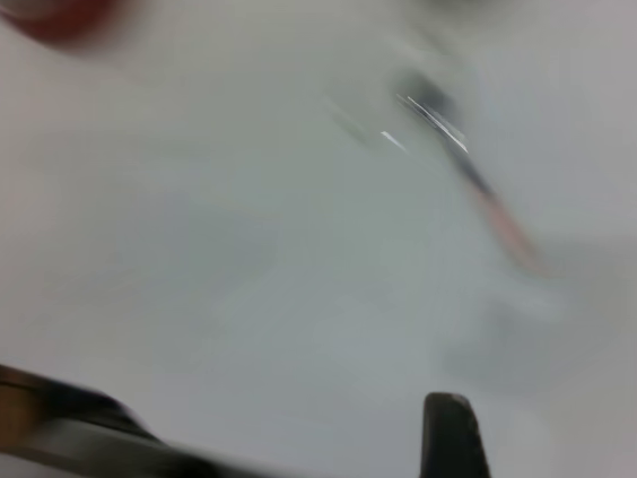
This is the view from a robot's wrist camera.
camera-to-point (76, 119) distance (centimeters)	54.6
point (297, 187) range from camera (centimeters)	50.2
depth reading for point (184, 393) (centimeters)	51.2
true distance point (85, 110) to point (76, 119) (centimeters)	1.0
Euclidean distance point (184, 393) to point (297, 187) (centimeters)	17.5
